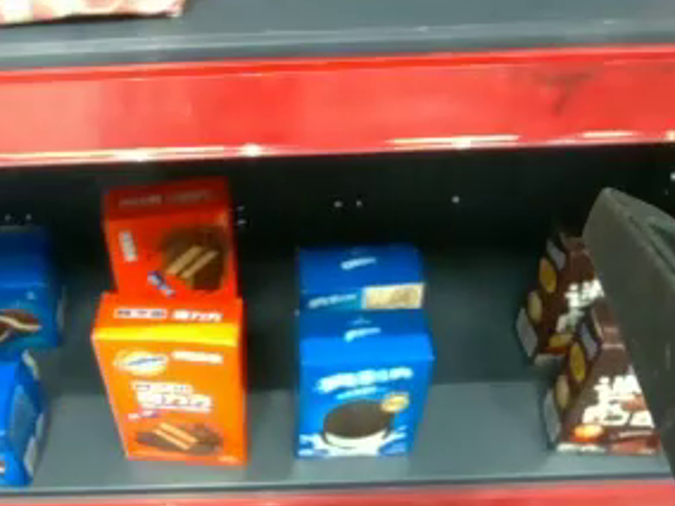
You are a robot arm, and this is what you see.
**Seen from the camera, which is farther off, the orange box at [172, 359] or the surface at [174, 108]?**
The orange box at [172, 359] is the farther one.

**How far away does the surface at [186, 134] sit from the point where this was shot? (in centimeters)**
Somewhere near 33 centimeters.

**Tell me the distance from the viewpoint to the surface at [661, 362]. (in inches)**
Approximately 4 inches.

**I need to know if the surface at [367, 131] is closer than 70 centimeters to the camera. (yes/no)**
yes

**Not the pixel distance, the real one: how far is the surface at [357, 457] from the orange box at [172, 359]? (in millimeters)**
Estimated: 204 millimeters.

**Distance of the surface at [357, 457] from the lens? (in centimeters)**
It's 66 centimeters away.

